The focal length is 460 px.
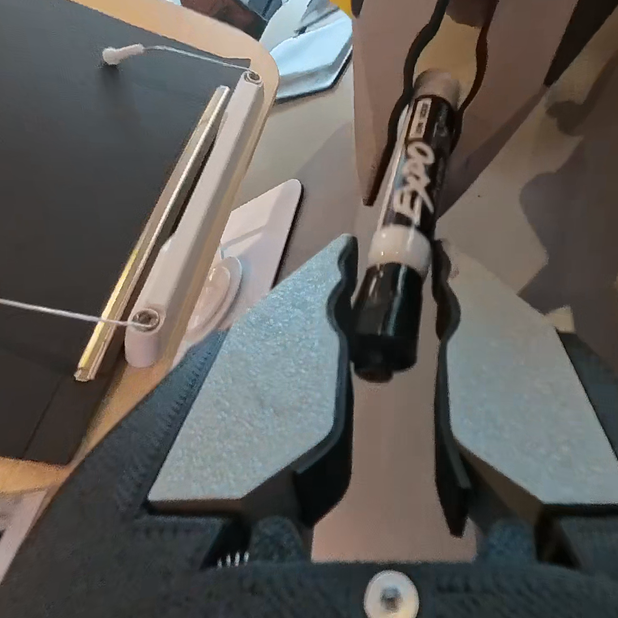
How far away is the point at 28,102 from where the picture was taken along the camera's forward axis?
296 mm

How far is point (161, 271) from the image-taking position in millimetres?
244

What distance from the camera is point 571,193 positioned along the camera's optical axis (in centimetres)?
18.8

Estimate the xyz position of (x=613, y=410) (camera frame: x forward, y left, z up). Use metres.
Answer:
(0.070, -0.052, -0.017)

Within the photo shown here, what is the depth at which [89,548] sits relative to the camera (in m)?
0.066

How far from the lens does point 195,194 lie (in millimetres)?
268

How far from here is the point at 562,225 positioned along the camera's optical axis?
0.185 m

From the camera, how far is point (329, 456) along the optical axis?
0.073 meters

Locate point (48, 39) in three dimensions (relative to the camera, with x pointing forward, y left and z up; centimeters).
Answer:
(32.0, 16.0, 17.3)

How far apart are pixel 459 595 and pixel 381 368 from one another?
2.31 inches

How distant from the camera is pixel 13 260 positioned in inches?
9.95

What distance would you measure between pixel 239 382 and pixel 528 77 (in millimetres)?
135

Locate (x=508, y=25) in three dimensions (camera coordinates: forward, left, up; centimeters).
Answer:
(13.5, -6.5, 9.3)

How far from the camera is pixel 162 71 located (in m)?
0.328
